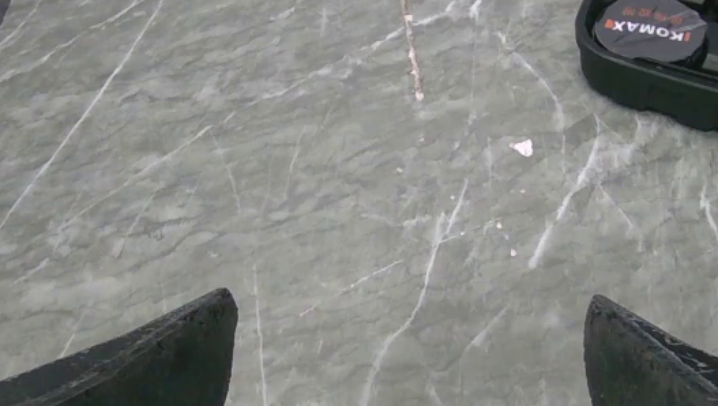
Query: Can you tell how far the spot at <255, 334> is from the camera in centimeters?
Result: 26.1
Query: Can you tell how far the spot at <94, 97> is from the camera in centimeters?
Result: 38.2
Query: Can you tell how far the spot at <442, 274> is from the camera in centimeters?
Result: 25.8
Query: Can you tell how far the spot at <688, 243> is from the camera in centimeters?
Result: 24.1
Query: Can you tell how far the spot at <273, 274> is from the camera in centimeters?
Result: 27.8
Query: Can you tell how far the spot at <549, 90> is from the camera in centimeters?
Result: 31.0
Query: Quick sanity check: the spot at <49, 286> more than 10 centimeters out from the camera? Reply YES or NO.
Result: YES
